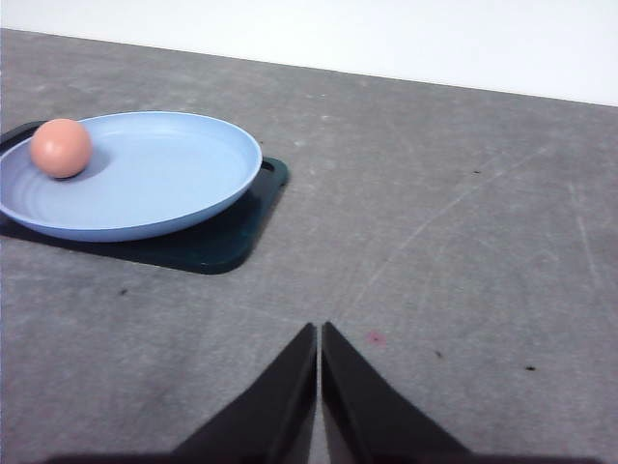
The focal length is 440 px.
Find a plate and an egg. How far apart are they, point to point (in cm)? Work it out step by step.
Plate: at (164, 171), depth ≈ 37.9 cm
Egg: at (61, 145), depth ≈ 34.0 cm
Offset in the image plane ≈ 6.8 cm
Depth offset = 37.9 - 34.0 = 3.9 cm
Distance = sqrt(offset in the image plane^2 + depth offset^2) = sqrt(6.8^2 + 3.9^2) = 7.8 cm
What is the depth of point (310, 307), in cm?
27.9
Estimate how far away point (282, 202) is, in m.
0.38
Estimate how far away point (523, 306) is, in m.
0.30
